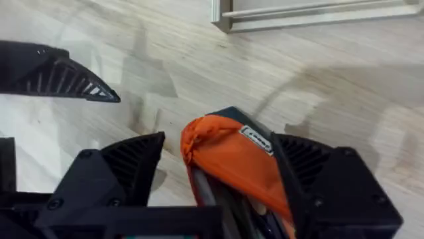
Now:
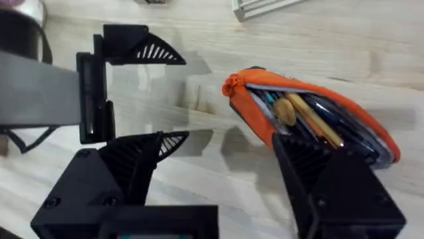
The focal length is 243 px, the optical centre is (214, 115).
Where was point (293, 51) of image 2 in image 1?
[290, 97]
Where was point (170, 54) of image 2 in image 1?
[95, 86]
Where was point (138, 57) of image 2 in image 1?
[38, 89]
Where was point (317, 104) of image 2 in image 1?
hidden
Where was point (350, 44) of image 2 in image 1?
[375, 110]
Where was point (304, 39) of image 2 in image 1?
[309, 83]
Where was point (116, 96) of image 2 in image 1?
hidden
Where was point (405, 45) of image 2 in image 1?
out of view
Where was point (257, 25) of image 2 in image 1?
[248, 44]
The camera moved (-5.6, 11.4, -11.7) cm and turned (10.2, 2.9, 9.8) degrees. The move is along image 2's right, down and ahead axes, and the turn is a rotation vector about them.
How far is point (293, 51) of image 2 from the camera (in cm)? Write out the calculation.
In image 1: (290, 97)
Lens distortion: small
Without the rotation = (290, 97) rotated by (-10.2, -2.9, -9.8) degrees = (276, 129)
Shift in y = 129 − 51 = 78 px
Pixels from centre = 129 − 115 = 14 px
Depth = (focal length × move down − pixels from centre × move ahead) ÷ shift = (243 × 11.4 − 14 × (-11.7)) ÷ 78 = (2770.2 − (-163.8)) ÷ 78 = 2934 ÷ 78 = 37.6 cm
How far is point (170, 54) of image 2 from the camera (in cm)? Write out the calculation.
In image 1: (95, 86)
Lens distortion: small
Without the rotation = (95, 86) rotated by (-10.2, -2.9, -9.8) degrees = (80, 151)
Shift in y = 151 − 54 = 97 px
Pixels from centre = 151 − 115 = 36 px
Depth = (focal length × move down − pixels from centre × move ahead) ÷ shift = (243 × 11.4 − 36 × (-11.7)) ÷ 97 = (2770.2 − (-421.2)) ÷ 97 = 3191.4 ÷ 97 = 32.9 cm
